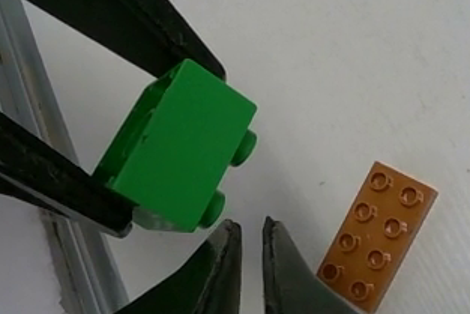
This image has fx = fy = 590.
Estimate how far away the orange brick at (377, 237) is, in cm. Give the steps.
True size ≈ 3.3 cm
Edge pixels: (344, 220), (406, 253)
Size in the image = √((406 - 344)² + (253 - 220)²) = 70 px
Depth = focal length · true size / size in the image = 590 · 3.3 / 70 = 27.8 cm
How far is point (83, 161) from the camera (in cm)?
38.3
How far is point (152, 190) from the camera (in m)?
0.118
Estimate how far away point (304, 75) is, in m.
0.317
